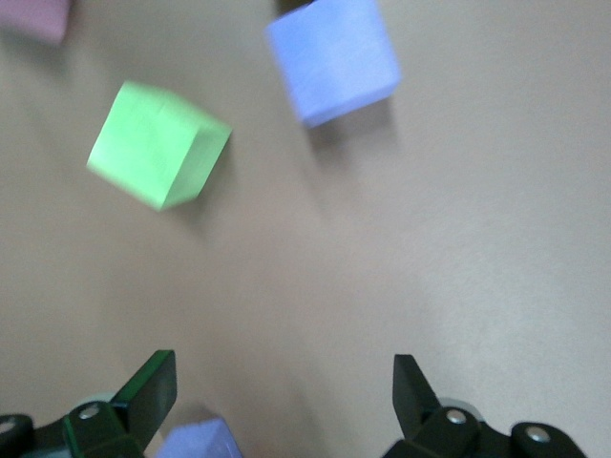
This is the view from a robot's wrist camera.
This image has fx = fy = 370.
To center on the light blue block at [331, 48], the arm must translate right.
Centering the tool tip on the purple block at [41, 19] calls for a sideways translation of 188 millimetres left.
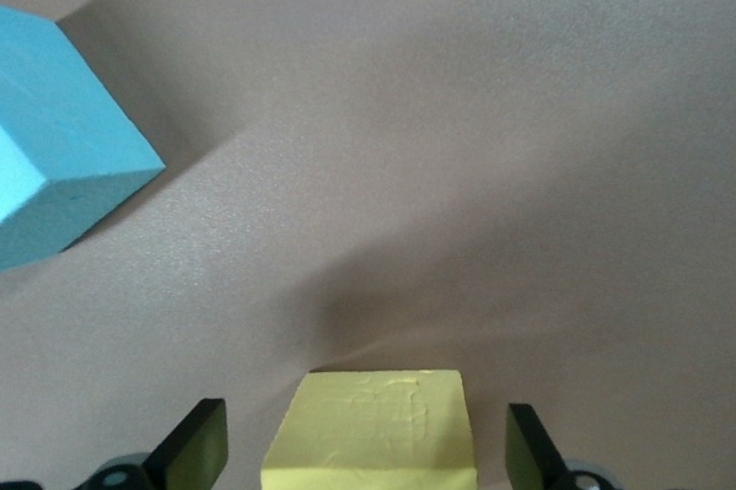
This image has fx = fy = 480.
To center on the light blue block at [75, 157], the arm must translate left.
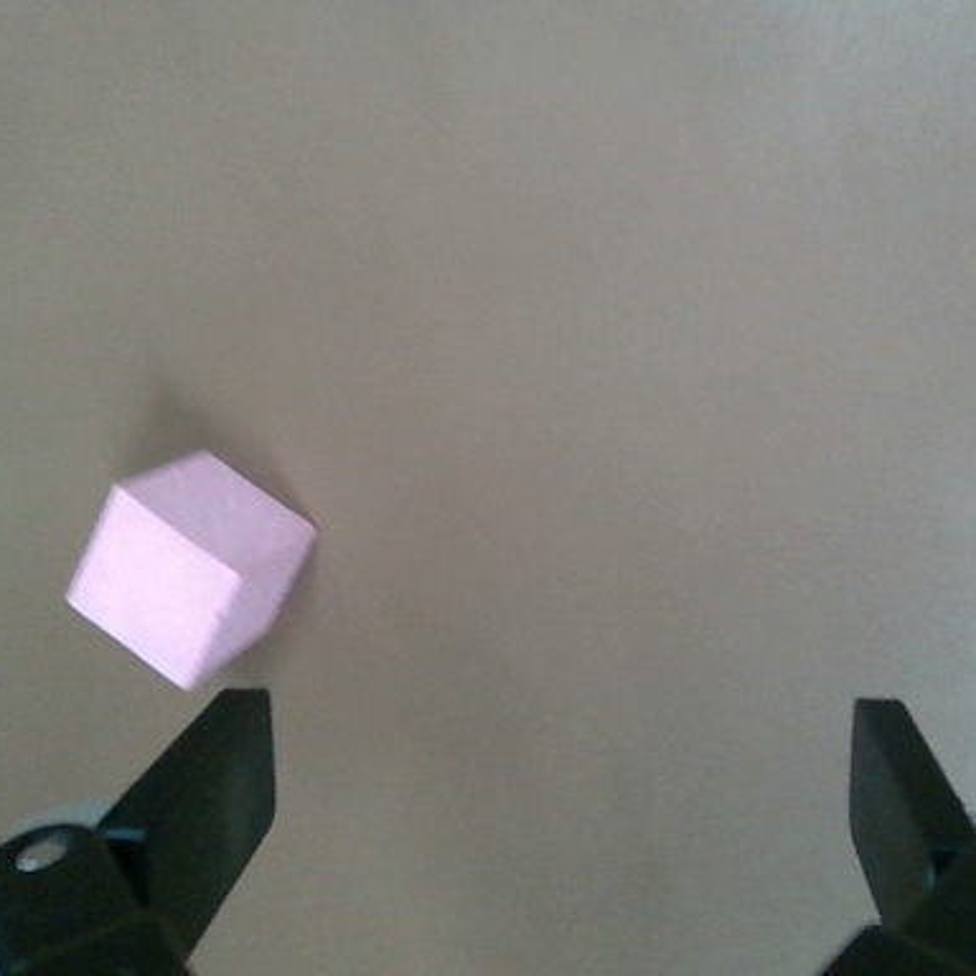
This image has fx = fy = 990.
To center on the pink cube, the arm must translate left.
